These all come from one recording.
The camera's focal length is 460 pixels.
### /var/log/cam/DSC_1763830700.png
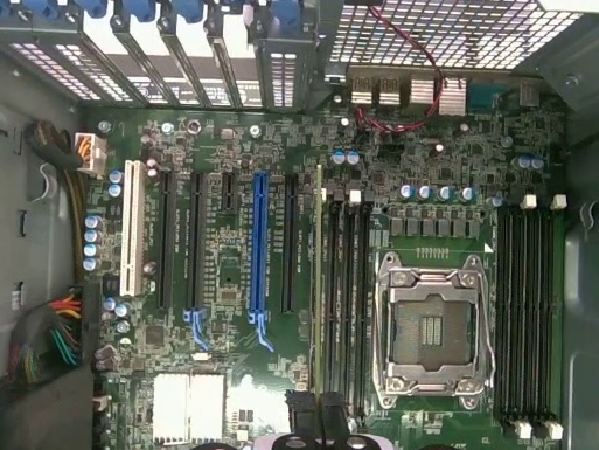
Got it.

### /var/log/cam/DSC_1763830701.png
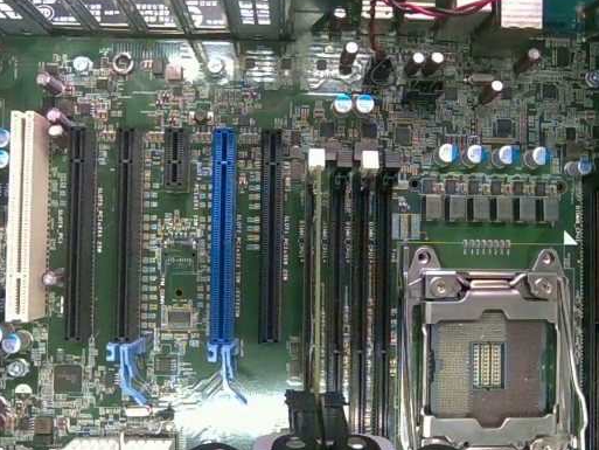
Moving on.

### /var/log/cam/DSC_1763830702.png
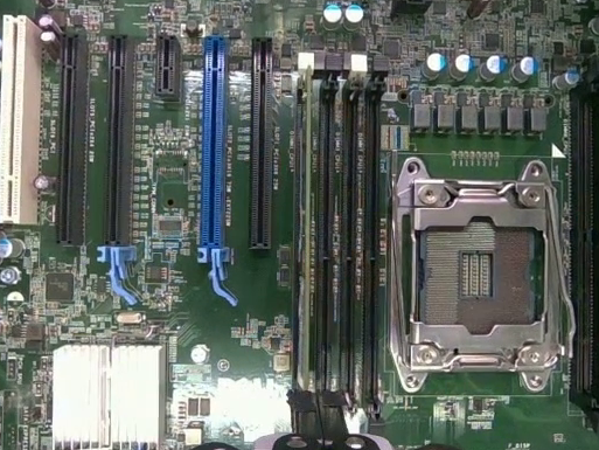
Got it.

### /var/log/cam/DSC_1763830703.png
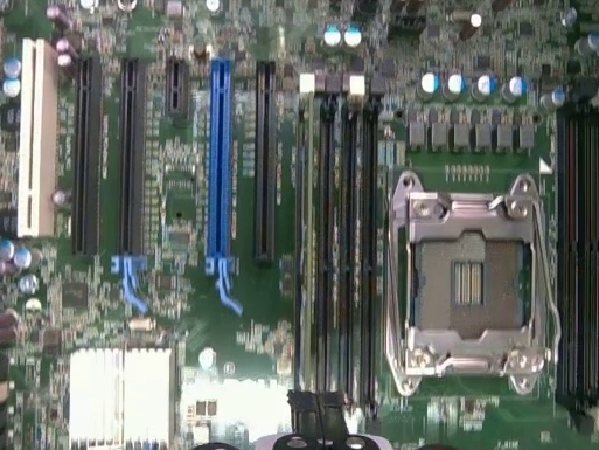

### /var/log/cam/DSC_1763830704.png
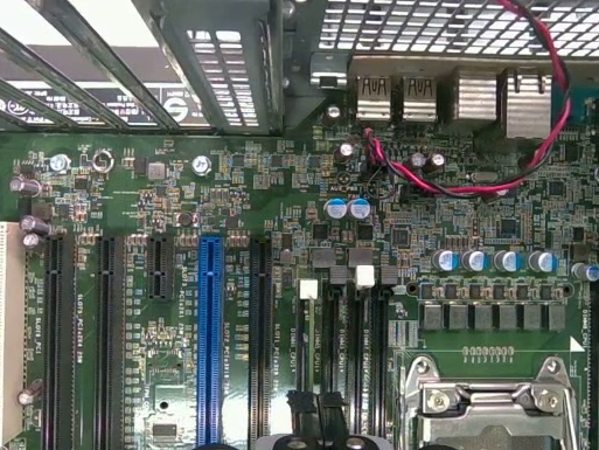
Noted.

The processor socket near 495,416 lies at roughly 0.186 metres from the camera.
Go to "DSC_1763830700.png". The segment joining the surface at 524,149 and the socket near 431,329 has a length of 0.140 metres.
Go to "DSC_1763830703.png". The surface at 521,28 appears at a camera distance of 0.224 metres.
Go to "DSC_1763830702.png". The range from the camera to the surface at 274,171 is 0.205 metres.
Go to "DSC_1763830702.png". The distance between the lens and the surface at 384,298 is 0.203 metres.
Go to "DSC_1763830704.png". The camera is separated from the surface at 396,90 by 0.183 metres.
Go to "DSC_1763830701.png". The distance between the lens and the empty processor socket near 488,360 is 0.201 metres.
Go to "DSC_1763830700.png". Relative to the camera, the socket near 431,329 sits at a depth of 0.306 metres.
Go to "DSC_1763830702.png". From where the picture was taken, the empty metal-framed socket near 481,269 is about 0.204 metres away.
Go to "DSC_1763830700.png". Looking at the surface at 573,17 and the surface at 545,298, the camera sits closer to the surface at 573,17.
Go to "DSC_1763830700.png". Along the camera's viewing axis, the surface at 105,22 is 0.201 metres out.
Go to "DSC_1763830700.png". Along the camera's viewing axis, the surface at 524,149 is 0.318 metres out.
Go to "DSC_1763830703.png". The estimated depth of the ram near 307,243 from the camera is 0.215 metres.
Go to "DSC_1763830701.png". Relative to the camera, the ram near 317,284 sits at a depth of 0.197 metres.
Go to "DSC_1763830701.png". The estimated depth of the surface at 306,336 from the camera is 0.200 metres.
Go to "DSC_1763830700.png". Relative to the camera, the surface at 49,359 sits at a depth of 0.265 metres.
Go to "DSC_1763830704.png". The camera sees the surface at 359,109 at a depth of 0.180 metres.
